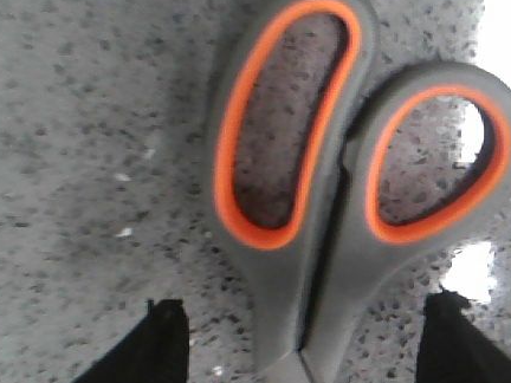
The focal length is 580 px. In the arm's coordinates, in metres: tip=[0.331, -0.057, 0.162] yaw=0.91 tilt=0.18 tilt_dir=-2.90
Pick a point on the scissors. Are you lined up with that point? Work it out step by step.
Scissors: pixel (314, 270)
Going straight down, the gripper lands at: (322, 267)
Offset right in the picture: about -0.002 m
Offset up in the picture: about -0.002 m
Picture right, in the arm's axes = (cos(yaw), sin(yaw)) = (cos(0.91), sin(0.91)) = (0.614, 0.790)
Picture up, in the arm's axes = (-sin(yaw), cos(yaw)) = (-0.790, 0.614)
Move = offset right * picture right + offset up * picture up = -0.002 * (0.614, 0.790) + (-0.002) * (-0.790, 0.614) = (0.000, -0.003) m
Goal = tip + move = (0.331, -0.057) + (0.000, -0.003) = (0.331, -0.060) m
Distance to move = sqrt(0.000^2 + (-0.003)^2) = 0.003 m
Lined up (within 0.02 m)? 0.003 < 0.02, so yes
